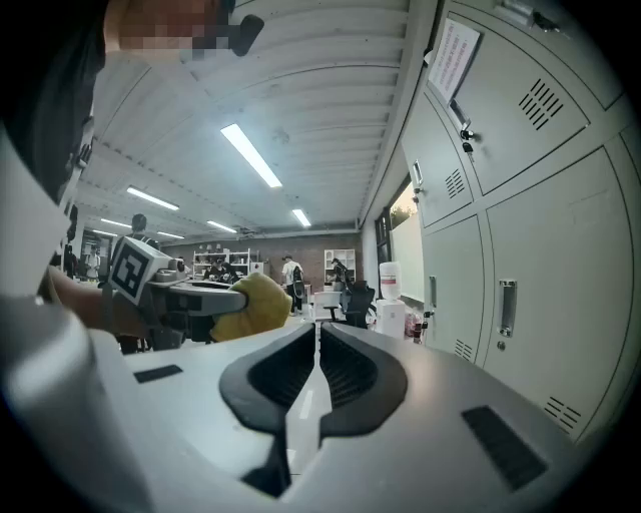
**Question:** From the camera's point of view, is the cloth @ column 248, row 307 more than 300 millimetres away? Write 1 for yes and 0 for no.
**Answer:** 0

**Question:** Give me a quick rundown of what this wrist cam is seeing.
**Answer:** It's an indoor workspace with a white ribbed ceiling and strip lights, with grey lockers along the right side. A gripper with black fingers fills the foreground, and another gripper device on the left is next to something soft and yellow. Shelves, a desk chair and a few people are visible further back.

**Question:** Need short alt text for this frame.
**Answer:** Fisheye view from a gripper in a workshop-like room, with lockers on the right and a yellow item held up on the left.

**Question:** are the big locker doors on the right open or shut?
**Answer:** The big locker doors on the right are shut.

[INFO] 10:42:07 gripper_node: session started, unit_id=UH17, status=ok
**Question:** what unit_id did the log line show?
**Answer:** The unit_id in the log is UH17.

